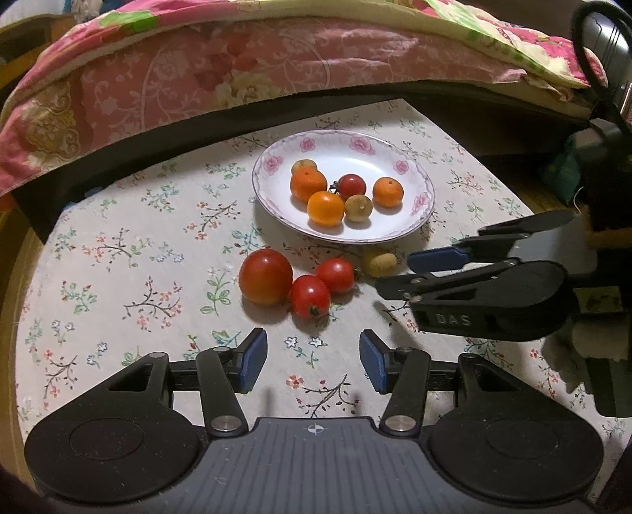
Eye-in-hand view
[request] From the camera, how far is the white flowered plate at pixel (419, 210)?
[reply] 10.7 inches
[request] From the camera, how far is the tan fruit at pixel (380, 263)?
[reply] 9.4 inches
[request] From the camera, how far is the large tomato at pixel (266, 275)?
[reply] 8.2 inches
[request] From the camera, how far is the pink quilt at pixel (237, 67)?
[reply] 11.6 inches
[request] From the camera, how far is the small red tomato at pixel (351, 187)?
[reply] 11.2 inches
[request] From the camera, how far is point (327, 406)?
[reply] 7.4 inches
